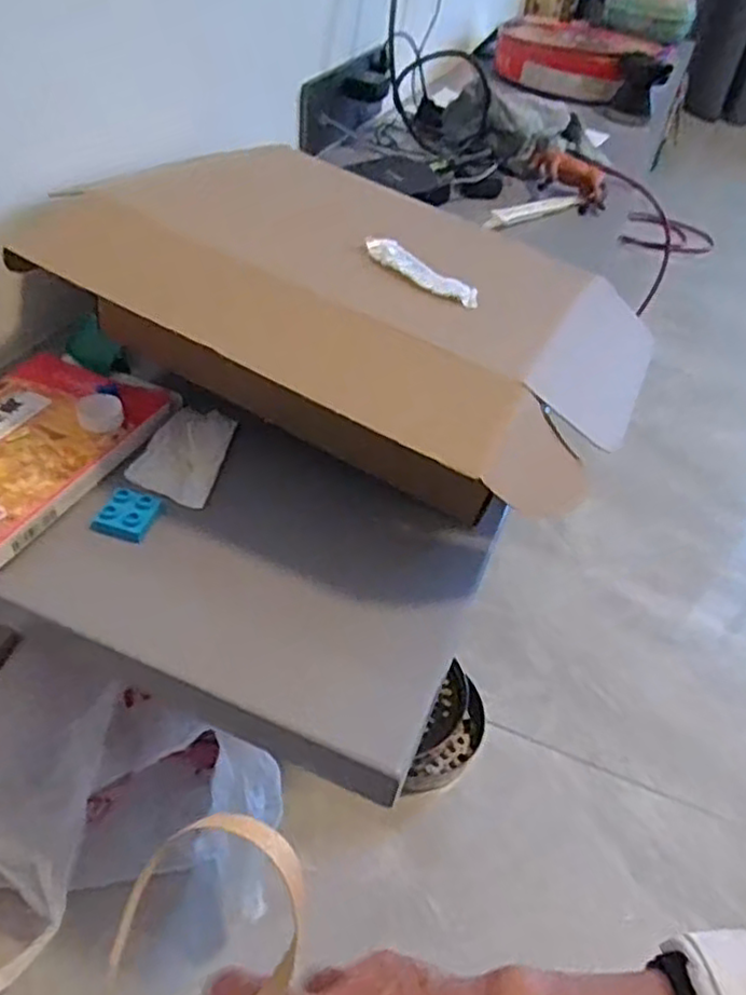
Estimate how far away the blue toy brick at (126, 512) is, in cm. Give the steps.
Opposite edges: (90, 527), (161, 499)
Physical size ≈ 4.9 cm
Apparent size = sqrt((161 - 90)^2 + (527 - 499)^2) = 76 px
Focal length ≈ 730 px
Distance from the camera = focal length * physical size / apparent size = 730 * 4.9 / 76 = 47.1 cm
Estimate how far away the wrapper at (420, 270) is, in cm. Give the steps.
Opposite edges: (365, 240), (477, 307)
Physical size ≈ 9.1 cm
Apparent size = sqrt((477 - 365)^2 + (307 - 240)^2) = 131 px
Distance from the camera = focal length * physical size / apparent size = 730 * 9.1 / 131 = 50.7 cm
